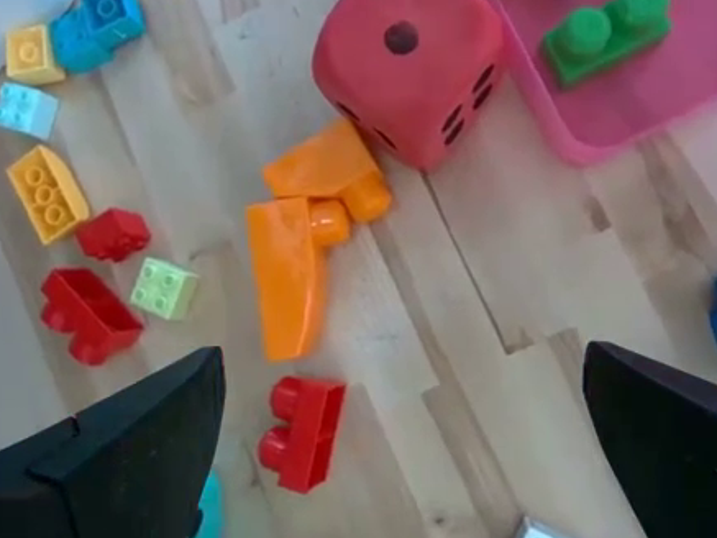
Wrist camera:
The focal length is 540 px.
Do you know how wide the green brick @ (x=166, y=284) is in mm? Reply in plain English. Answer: Something like 35 mm.
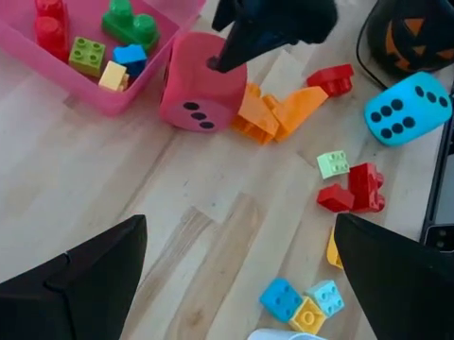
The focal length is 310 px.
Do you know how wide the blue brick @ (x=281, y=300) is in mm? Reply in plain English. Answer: Something like 37 mm.
